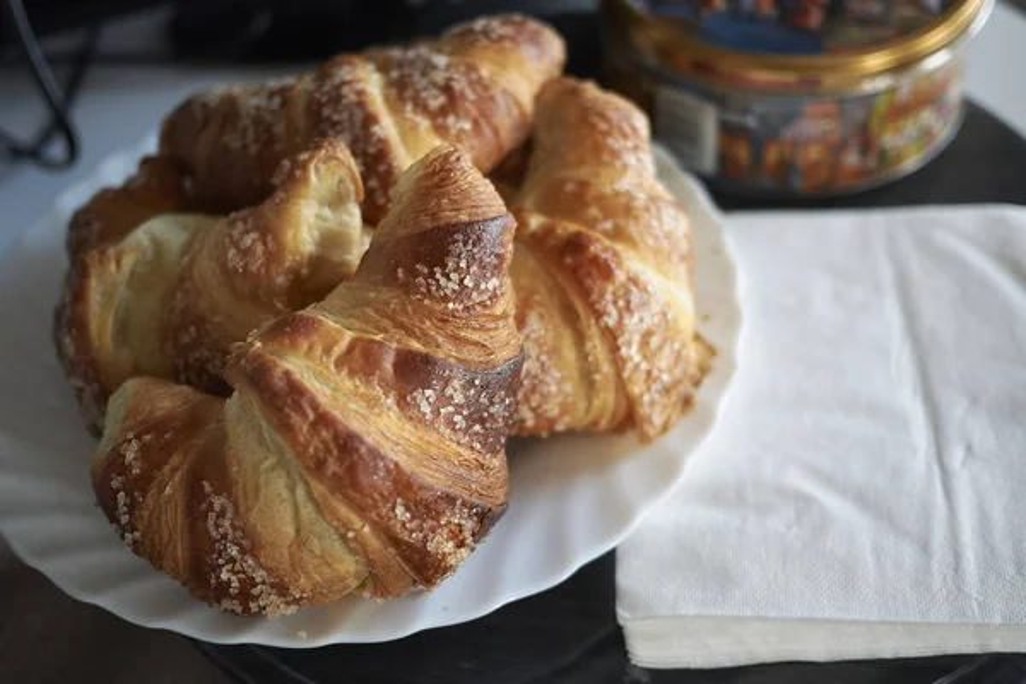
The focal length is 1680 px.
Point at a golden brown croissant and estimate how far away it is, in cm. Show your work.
Pixel: (339, 421)
Opposite edges: (171, 575), (513, 226)
Apparent size = √((513 − 171)² + (575 − 226)²) = 489 px
Actual size ≈ 14.0 cm
Depth = focal length × actual size ÷ apparent size = 1680 × 14.0 ÷ 489 = 48.1 cm
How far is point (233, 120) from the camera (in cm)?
58.9
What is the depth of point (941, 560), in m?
0.52
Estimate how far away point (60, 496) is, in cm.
54.1
